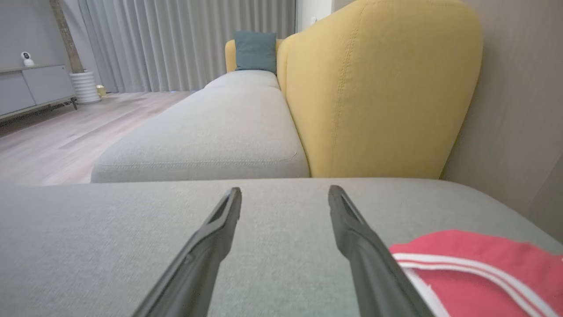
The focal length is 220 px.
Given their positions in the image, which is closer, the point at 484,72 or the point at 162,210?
the point at 162,210

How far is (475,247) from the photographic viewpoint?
17.2 cm

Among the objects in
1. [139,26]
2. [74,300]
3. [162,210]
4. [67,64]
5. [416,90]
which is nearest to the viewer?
[74,300]

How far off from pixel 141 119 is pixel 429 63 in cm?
230.4

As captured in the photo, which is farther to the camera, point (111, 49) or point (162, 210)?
point (111, 49)

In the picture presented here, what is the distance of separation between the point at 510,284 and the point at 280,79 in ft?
6.160

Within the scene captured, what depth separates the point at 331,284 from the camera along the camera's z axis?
196 millimetres

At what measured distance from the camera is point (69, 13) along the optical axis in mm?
2634

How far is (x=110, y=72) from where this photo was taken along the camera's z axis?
320.8 cm

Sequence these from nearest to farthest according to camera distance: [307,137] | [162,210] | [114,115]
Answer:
[162,210] < [307,137] < [114,115]

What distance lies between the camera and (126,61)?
10.346ft

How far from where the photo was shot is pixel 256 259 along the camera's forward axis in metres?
0.218

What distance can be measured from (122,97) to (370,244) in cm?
394.1

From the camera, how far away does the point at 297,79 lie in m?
0.872

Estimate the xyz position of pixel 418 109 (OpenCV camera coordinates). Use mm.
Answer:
(270, -131, 423)

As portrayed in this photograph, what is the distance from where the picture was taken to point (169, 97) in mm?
2944

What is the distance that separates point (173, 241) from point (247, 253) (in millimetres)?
84

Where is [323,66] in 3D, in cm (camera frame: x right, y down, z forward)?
(9.0, -24.0, 47.3)

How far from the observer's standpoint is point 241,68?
2.405m

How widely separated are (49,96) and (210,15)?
2165 mm

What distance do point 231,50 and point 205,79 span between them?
1087 millimetres

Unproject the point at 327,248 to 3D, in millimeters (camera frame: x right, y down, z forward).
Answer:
(49, 78, 232)

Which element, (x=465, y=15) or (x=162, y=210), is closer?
(x=162, y=210)
